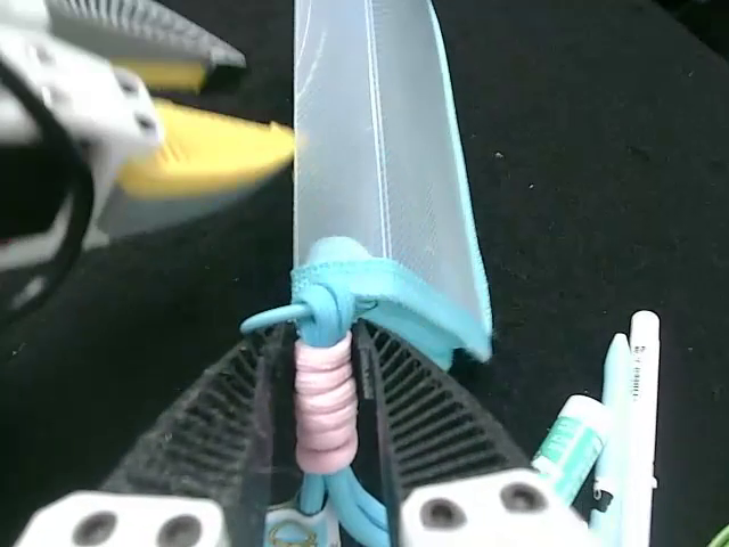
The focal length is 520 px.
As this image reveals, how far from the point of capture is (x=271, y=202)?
242 millimetres

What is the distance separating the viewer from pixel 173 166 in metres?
0.118

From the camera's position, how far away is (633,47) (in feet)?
1.159

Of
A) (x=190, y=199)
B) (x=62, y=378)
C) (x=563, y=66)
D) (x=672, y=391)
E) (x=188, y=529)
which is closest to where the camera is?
(x=188, y=529)

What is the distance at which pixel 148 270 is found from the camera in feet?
0.707

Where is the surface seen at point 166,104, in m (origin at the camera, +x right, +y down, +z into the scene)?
(-0.093, -0.080, 0.252)

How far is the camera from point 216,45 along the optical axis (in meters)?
0.165

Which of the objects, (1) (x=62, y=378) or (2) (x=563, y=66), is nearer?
(1) (x=62, y=378)

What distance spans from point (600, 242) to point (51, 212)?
0.838 feet

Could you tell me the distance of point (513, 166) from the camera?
0.285 metres

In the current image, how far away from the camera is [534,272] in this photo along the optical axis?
0.259 m

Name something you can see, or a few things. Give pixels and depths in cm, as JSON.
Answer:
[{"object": "white pen", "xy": [640, 423], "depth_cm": 22.9}]

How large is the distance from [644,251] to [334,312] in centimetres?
22.8

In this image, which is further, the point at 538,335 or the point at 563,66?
the point at 563,66

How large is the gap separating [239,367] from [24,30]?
0.262 feet

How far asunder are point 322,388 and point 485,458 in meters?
0.044

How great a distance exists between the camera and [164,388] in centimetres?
19.8

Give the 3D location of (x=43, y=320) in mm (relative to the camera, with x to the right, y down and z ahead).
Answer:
(-120, 20, 198)
